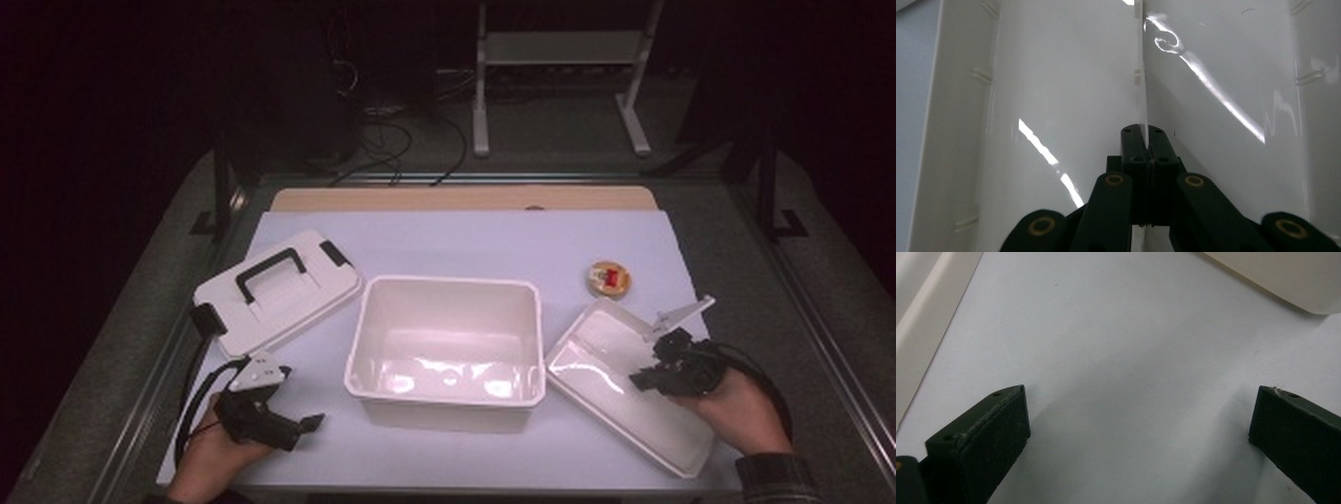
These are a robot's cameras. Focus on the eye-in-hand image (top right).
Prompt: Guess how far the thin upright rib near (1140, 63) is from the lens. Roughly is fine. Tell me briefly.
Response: Roughly 6 in.

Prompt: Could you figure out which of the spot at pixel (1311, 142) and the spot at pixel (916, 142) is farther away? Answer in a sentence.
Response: The spot at pixel (916, 142) is more distant.

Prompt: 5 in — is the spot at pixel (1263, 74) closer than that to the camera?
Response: no

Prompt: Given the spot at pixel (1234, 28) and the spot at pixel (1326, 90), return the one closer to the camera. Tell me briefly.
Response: Should be the spot at pixel (1326, 90).

